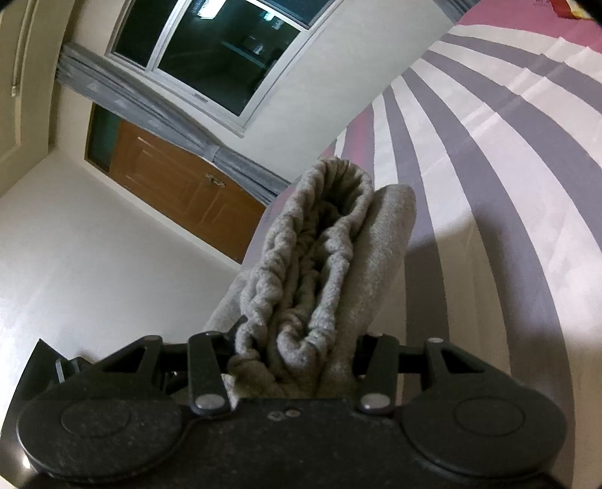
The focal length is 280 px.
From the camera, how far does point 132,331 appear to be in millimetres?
1936

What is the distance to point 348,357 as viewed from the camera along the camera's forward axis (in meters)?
0.10

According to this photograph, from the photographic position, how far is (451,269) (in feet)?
0.83

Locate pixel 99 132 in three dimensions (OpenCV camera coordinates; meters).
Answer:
(-1.811, -1.173, 1.938)

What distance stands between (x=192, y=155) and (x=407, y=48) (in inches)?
66.27

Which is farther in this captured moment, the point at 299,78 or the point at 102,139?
the point at 102,139

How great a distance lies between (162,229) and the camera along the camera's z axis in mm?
2493

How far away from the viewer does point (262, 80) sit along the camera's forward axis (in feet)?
5.14

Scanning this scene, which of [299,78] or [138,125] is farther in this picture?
[138,125]

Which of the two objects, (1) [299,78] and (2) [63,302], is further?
(2) [63,302]

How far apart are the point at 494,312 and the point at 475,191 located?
153 mm

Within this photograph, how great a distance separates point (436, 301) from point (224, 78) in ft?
6.42

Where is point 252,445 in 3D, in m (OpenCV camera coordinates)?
(-0.008, 0.036, 0.045)

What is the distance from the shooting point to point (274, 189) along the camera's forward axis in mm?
1920

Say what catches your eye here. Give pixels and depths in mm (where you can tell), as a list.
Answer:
- brown door (177, 188): 2229 mm
- window (211, 53)
- pants (320, 263)

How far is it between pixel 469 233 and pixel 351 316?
22.3 centimetres

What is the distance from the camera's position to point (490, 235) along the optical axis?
0.22 m

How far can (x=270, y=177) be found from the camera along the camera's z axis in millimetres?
1912
